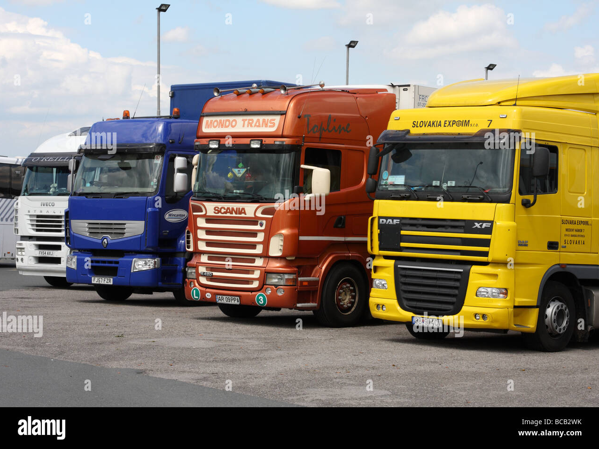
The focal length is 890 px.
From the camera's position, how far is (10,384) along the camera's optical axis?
8884mm

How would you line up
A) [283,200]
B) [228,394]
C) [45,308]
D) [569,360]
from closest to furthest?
[228,394], [569,360], [283,200], [45,308]

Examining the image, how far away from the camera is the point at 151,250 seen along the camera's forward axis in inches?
664

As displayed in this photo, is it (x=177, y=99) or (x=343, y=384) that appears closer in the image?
(x=343, y=384)

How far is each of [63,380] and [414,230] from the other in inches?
210

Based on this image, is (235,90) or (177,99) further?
(177,99)

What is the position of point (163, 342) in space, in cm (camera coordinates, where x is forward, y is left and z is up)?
(1227, 187, -162)

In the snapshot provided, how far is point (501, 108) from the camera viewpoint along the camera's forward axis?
1198 centimetres

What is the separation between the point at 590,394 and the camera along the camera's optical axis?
9062 millimetres

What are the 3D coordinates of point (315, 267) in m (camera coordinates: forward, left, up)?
(14.32, -0.26, -0.68)

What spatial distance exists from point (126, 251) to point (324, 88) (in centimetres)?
502

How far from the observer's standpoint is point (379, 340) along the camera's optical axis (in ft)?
43.1

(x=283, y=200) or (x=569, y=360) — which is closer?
(x=569, y=360)

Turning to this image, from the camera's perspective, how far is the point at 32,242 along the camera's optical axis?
68.2 feet

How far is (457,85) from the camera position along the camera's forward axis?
44.4ft

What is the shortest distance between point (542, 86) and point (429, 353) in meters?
4.10

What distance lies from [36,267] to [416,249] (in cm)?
1140

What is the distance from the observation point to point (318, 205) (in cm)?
1419

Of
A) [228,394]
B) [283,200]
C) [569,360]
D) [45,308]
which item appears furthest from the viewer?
[45,308]

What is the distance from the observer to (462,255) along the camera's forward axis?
468 inches

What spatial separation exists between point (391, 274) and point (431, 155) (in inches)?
70.6

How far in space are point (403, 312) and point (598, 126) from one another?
3909 millimetres

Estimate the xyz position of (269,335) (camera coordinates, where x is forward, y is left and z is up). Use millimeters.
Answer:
(13469, 455, -1674)
